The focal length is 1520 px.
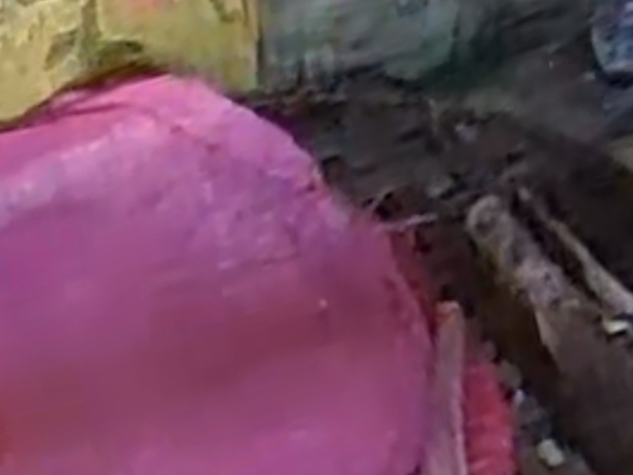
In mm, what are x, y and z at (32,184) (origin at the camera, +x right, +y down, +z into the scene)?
(-160, -30, 853)

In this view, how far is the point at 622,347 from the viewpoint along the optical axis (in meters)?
0.763

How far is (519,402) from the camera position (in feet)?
2.620

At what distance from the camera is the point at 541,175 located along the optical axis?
0.958 m

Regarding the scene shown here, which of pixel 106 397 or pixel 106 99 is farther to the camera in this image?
pixel 106 99

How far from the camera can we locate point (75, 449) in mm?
734

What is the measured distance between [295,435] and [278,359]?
5.3cm

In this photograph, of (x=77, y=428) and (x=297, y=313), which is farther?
(x=297, y=313)

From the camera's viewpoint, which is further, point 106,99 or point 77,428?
point 106,99

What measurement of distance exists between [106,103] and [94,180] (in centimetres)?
4.8

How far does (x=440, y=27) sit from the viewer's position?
1.139 metres

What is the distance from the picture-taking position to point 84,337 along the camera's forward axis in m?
0.789

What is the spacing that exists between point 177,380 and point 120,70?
0.208m

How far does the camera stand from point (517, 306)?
814mm

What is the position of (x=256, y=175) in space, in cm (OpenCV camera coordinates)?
(-3.5, -3.6, 88.6)

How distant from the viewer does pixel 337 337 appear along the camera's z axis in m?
0.822

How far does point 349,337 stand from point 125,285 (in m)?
0.124

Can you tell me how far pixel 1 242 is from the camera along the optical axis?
0.826m

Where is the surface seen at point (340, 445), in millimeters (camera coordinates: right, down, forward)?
(12, 104, 766)

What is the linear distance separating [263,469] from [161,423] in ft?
0.185

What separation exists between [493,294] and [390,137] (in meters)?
0.190
